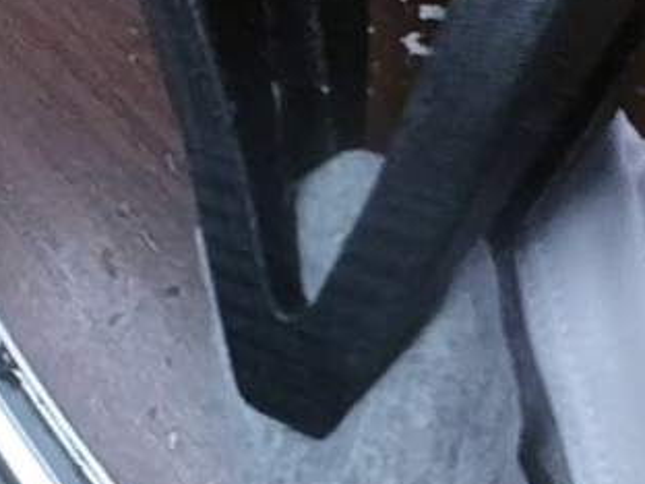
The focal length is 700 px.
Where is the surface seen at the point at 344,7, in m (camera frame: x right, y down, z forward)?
(0.003, -0.034, 0.097)

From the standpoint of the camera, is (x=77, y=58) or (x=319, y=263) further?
(x=77, y=58)

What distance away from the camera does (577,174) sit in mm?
89

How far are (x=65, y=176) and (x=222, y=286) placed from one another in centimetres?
6.9

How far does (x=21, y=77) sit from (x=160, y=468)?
9.1cm

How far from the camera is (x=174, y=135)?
134 mm

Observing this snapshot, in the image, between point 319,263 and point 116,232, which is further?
point 116,232

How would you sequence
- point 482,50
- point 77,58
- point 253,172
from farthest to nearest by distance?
point 77,58, point 253,172, point 482,50

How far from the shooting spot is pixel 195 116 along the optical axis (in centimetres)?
8.1

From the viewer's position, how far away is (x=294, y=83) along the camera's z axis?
0.09 meters

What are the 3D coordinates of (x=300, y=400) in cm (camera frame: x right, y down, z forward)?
(-0.3, 1.8, 7.9)

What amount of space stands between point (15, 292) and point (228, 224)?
0.238ft

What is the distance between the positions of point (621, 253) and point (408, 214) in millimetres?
35

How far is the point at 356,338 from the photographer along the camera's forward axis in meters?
0.07

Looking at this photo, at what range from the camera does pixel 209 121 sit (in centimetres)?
8.0

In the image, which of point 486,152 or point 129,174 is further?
point 129,174

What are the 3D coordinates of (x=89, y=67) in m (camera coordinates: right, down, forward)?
(-0.050, -0.038, 0.143)

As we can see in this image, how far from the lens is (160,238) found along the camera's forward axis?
12.8 centimetres

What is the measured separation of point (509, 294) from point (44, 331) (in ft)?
0.29

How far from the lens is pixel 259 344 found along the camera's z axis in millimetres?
82

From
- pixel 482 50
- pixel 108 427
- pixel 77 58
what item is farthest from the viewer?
pixel 77 58

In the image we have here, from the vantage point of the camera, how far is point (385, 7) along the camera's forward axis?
133mm

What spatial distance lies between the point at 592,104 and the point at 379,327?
0.113ft
